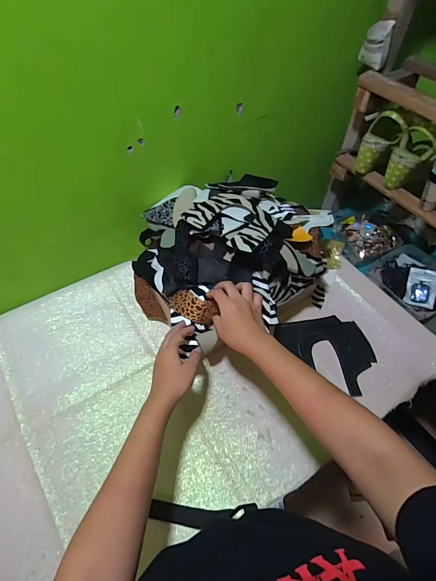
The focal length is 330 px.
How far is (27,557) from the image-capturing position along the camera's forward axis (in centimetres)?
47.1

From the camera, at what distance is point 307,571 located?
0.202m

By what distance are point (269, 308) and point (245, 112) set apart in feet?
1.420

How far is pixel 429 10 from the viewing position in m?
0.793

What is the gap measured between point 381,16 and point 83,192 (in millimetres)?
717

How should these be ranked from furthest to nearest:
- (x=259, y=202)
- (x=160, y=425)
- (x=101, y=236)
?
1. (x=101, y=236)
2. (x=259, y=202)
3. (x=160, y=425)

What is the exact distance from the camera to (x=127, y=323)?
0.711 m

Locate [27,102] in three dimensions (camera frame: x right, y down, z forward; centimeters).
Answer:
(-28.6, -28.1, 49.3)

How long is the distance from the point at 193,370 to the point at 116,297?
1.142 feet

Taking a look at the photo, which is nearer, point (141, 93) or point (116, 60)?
point (116, 60)

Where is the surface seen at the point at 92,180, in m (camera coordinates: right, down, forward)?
(-0.241, -0.211, 0.630)

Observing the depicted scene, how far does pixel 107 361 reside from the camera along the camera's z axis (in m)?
0.657

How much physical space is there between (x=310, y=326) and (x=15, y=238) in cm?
62.2

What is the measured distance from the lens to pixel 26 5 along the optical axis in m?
0.409

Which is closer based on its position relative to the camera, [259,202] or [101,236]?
[259,202]

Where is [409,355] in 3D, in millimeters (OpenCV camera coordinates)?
(386, 131, 653)

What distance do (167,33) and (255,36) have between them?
0.187 m

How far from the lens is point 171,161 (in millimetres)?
683

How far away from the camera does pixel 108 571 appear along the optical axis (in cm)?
29.2

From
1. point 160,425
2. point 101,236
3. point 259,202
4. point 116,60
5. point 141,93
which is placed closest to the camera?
point 160,425

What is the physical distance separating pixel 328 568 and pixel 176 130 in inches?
26.51

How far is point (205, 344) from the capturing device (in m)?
0.566

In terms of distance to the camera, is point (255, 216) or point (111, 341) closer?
point (255, 216)
